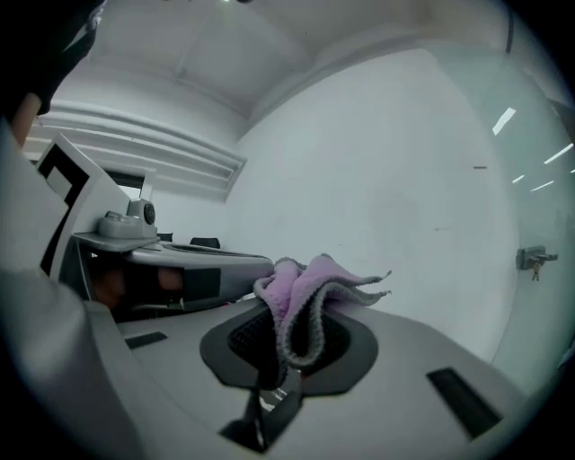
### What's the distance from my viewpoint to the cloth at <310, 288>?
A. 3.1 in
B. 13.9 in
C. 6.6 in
A.

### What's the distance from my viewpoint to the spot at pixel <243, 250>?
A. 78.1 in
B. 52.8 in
B.

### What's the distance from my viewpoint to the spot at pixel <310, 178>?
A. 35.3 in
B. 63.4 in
A.

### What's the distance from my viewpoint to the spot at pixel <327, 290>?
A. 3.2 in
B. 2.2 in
A.

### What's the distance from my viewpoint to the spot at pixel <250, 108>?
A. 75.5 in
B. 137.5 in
A.

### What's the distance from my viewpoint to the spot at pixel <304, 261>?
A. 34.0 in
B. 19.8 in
A.

